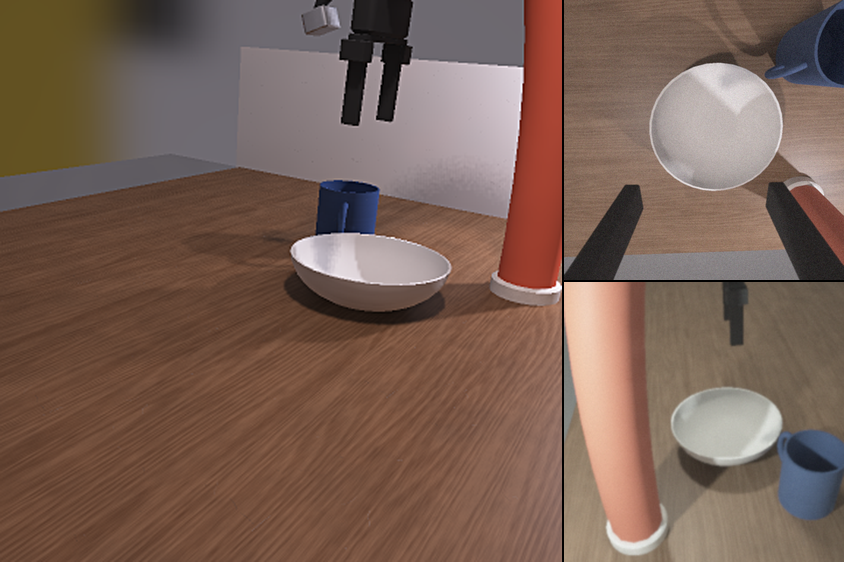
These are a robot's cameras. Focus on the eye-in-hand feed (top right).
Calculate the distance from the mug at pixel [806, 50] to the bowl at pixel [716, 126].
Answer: Measured in 3D, the distance from the mug at pixel [806, 50] to the bowl at pixel [716, 126] is 0.167 meters.
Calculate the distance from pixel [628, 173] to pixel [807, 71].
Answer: Measured in 3D, the distance from pixel [628, 173] to pixel [807, 71] is 0.339 meters.
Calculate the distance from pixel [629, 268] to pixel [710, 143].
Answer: Measured in 3D, the distance from pixel [629, 268] to pixel [710, 143] is 2.008 meters.
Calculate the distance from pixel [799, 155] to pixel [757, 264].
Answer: Measured in 3D, the distance from pixel [799, 155] to pixel [757, 264] is 1.833 meters.
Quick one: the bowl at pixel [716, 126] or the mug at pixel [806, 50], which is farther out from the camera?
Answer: Between the mug at pixel [806, 50] and the bowl at pixel [716, 126], the more distant from the lens is the bowl.
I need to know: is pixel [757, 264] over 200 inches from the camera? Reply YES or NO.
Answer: NO
